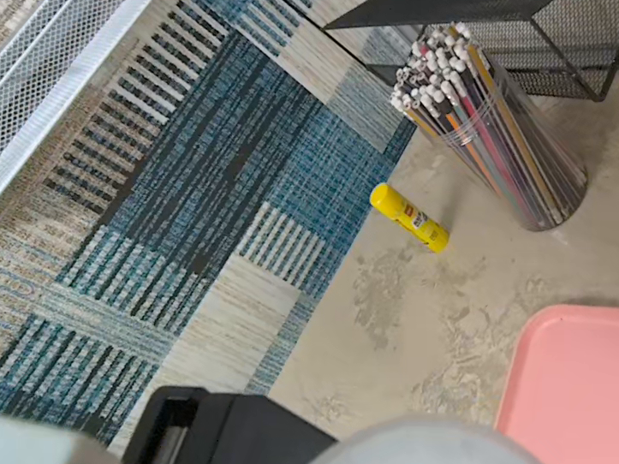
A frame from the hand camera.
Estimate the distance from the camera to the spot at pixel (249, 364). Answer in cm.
roughly 81.8 cm

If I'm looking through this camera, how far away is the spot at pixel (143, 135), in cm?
roughly 71.1 cm

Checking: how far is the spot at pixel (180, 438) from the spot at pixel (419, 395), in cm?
roughly 39.8 cm

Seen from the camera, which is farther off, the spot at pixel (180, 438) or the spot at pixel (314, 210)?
the spot at pixel (314, 210)

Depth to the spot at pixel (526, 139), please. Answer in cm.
roughly 45.1 cm

